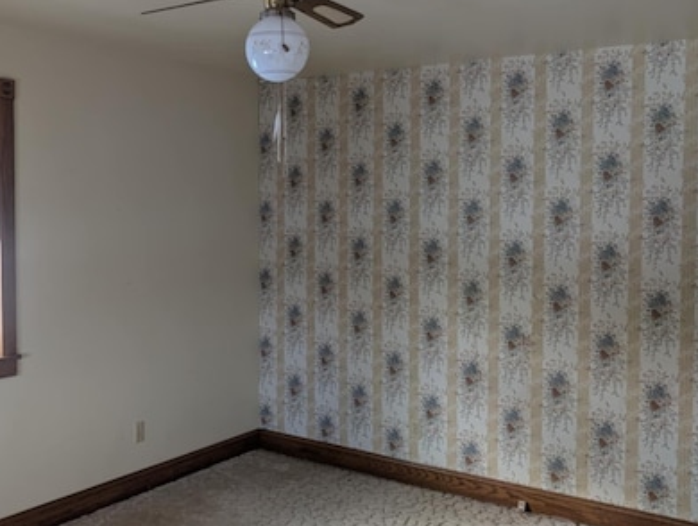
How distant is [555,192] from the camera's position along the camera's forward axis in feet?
13.3

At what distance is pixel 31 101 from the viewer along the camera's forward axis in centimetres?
352

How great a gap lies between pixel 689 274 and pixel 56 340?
307 cm

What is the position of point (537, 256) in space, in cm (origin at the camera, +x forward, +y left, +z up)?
(413, -98, 4)

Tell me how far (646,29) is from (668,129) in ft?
1.75

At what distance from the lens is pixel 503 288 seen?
423 centimetres

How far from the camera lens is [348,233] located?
471cm

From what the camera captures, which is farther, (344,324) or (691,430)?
(344,324)

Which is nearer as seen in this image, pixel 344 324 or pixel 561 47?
pixel 561 47

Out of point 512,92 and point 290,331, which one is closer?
point 512,92

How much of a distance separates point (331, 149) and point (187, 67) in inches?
39.6

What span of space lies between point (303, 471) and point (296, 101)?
2.29 meters

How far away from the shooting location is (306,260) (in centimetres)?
487

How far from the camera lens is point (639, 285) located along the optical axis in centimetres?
388

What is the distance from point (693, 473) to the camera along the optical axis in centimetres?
380

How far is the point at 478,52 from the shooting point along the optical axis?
3.99m

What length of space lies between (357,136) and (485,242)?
1021mm

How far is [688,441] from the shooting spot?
380 centimetres

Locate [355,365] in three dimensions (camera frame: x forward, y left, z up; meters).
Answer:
(4.74, -0.03, -0.63)

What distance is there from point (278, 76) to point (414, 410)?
2.82 meters

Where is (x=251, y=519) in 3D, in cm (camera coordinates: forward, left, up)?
(392, 50, -130)
